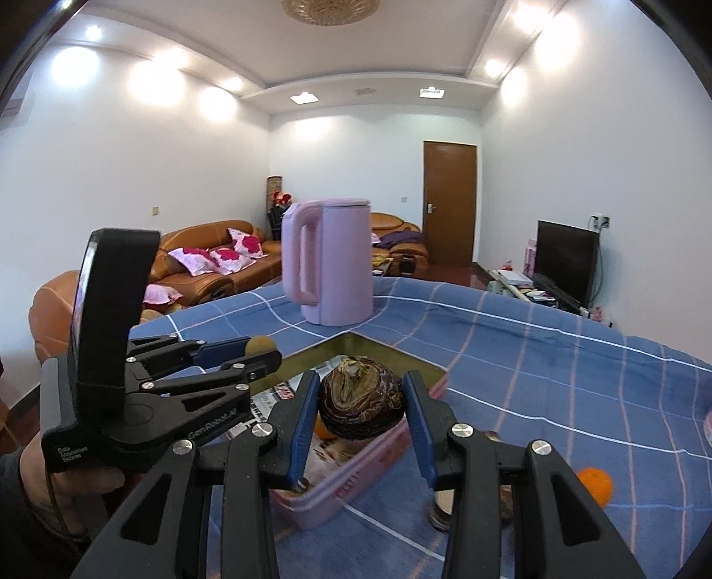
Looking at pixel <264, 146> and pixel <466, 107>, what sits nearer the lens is pixel <466, 107>.
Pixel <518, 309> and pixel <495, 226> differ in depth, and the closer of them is pixel <518, 309>.
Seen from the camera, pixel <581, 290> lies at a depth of 1.21 meters.
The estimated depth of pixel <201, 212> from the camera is 2.81 meters.
